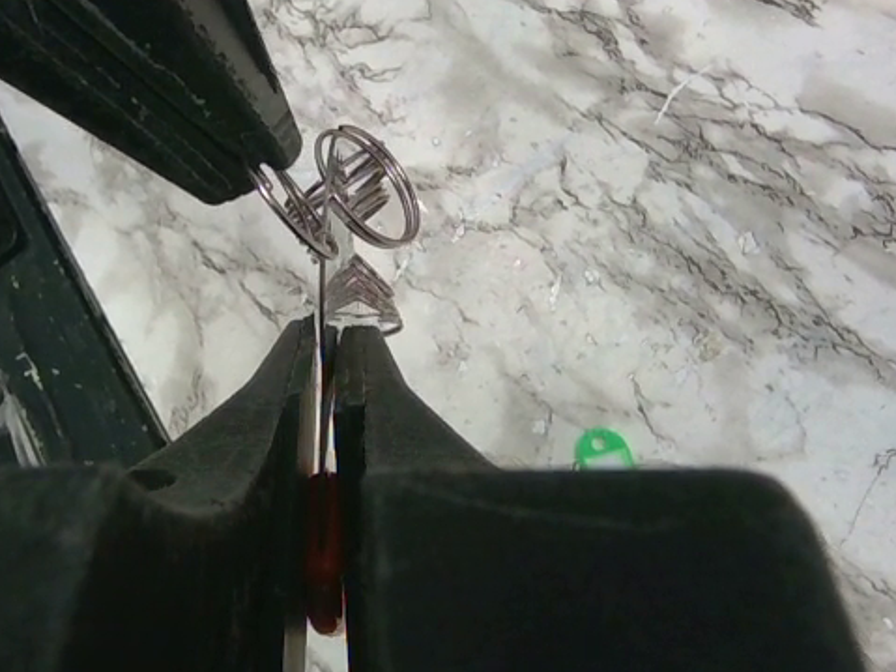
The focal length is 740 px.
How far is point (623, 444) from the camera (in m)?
0.31
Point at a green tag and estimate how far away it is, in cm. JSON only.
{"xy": [601, 448], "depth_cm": 31.3}
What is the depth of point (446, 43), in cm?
40.8
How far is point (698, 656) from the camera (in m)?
0.03
